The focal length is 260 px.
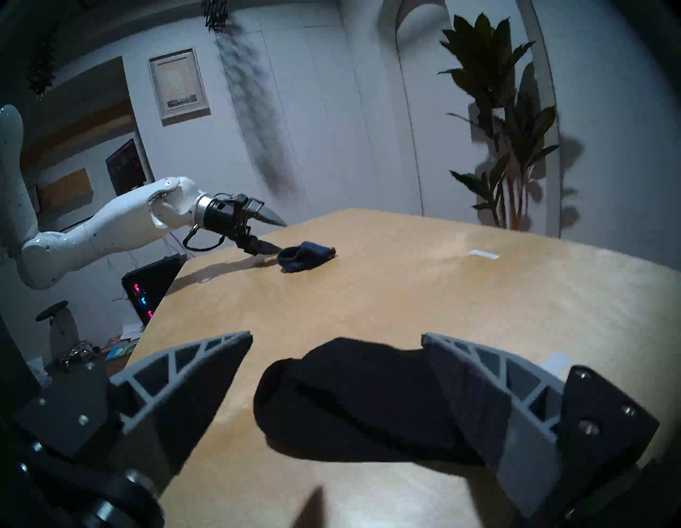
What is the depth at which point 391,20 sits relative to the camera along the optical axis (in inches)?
73.71

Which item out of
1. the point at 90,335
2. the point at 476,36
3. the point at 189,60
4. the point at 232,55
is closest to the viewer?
the point at 476,36

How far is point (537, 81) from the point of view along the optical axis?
3.517 ft

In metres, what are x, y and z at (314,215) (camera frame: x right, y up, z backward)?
(-0.225, 0.474, -2.584)

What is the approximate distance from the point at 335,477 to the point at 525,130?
5.504ft

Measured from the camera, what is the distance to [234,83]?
6.599 feet

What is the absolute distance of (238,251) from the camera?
2.390 ft

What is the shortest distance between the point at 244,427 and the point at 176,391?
0.15m

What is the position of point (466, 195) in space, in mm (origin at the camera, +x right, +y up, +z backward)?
(1037, 546, -2001)

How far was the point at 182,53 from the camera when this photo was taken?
1751 mm

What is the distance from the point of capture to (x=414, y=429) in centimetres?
15.0

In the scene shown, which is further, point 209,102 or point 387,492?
point 209,102

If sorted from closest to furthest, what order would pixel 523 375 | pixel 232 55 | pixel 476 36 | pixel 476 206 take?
pixel 523 375 < pixel 476 36 < pixel 476 206 < pixel 232 55

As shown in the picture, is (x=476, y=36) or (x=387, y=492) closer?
(x=387, y=492)

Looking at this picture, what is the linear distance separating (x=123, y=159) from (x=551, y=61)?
10.396 feet

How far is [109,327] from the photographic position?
2152 mm

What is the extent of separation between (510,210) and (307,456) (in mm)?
1748

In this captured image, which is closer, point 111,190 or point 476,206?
point 476,206

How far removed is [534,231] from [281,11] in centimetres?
275.1

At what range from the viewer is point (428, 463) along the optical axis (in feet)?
0.43

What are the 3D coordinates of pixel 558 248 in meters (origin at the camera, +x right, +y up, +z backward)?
(0.296, 0.020, -0.308)

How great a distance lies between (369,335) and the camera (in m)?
0.25

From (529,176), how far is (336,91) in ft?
6.21
